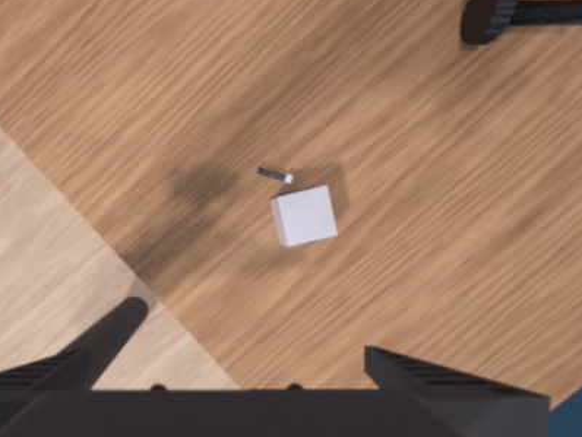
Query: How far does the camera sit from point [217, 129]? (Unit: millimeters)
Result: around 347 mm
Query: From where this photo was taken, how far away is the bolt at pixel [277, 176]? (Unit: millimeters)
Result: around 349 mm
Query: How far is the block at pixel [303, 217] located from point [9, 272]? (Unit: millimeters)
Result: around 1061 mm
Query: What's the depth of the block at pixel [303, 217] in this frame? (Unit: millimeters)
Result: around 318 mm
